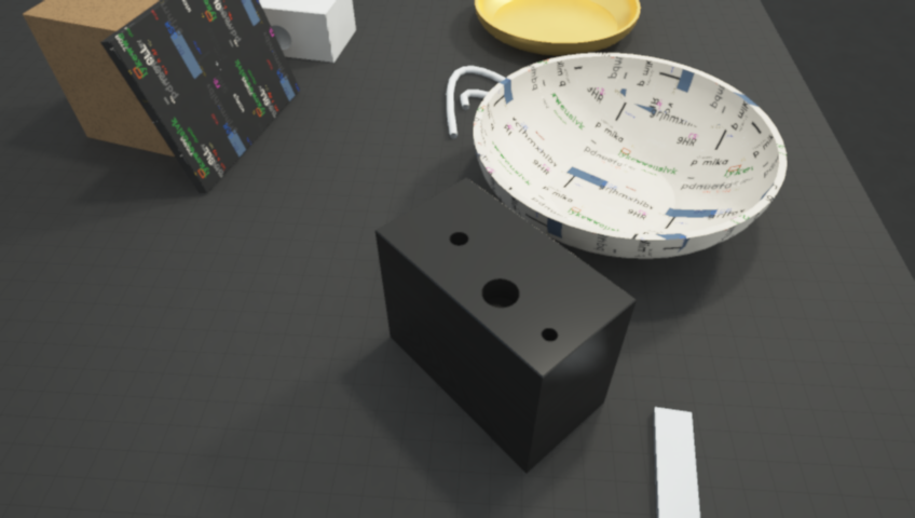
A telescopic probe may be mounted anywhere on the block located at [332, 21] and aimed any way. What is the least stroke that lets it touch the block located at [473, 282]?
10.3 inches

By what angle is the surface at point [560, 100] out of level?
47°

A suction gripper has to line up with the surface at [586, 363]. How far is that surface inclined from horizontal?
90°

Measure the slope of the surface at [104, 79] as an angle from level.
90°

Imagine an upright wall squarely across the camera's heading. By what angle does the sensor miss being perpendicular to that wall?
43°

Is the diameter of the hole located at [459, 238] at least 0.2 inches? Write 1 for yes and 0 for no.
1

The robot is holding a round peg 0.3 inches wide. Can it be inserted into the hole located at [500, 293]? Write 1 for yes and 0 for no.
1

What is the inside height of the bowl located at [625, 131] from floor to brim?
1.8 inches

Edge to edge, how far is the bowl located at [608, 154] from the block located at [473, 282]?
1.2 inches

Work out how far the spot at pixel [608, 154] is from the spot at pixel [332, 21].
9.6 inches

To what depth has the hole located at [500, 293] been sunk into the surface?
0.5 inches

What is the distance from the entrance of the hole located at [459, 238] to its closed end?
0.3 inches

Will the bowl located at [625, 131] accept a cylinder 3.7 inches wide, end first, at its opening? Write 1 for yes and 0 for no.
1

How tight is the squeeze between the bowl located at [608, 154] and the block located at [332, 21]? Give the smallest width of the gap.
6.7 inches

